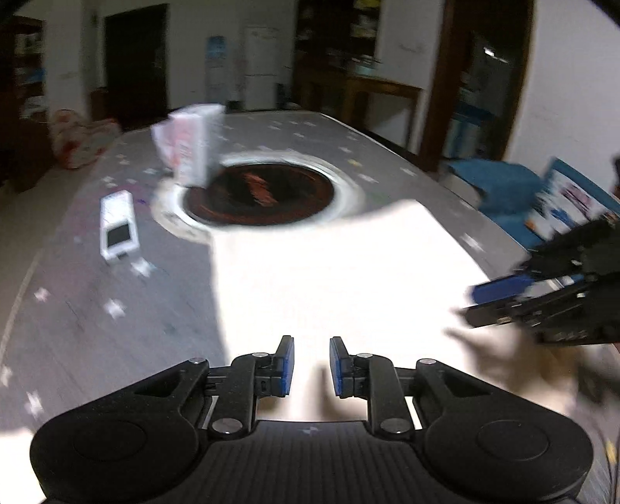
Q1. pixel (349, 388) further from lens than pixel (251, 27)
[A] No [B] Yes
A1. [A] No

Q2. What's the range from the camera to pixel (77, 292)?
[A] 229 mm [B] 375 mm
A2. [A] 229 mm

Q3. How far is pixel (227, 47) from me, looking through this camera?
[A] 3503 mm [B] 5785 mm
A3. [A] 3503 mm

Q4. For pixel (460, 283) and pixel (166, 380), whose distance to the camera is larger?
[A] pixel (460, 283) [B] pixel (166, 380)
A4. [A] pixel (460, 283)

Q5. Need depth of pixel (418, 173) from the camera.
[A] 543 mm [B] 261 mm
A5. [A] 543 mm

